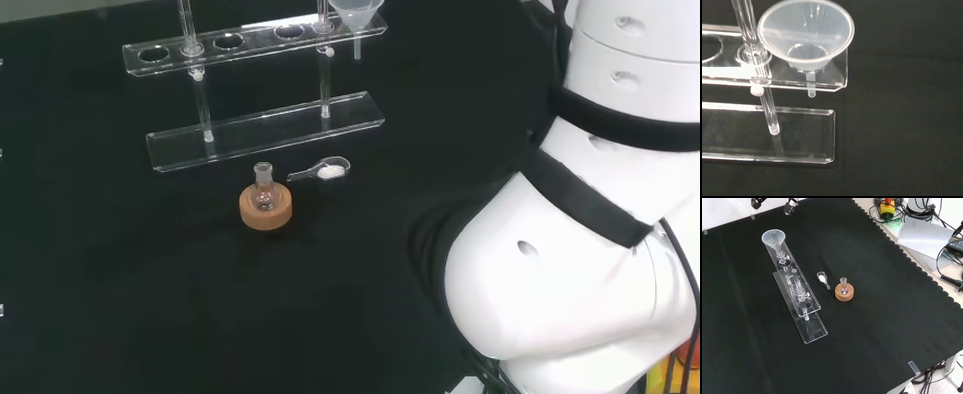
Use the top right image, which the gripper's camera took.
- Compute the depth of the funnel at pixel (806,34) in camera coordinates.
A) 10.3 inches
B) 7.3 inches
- A
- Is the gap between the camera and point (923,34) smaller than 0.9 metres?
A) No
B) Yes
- B
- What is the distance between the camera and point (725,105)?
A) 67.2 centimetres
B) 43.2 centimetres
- B
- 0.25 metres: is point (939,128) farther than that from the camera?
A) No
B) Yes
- B
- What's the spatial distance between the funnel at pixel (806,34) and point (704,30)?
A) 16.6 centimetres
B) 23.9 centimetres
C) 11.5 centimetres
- C
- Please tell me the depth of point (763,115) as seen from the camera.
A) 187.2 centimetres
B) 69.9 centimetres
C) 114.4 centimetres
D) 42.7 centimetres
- D
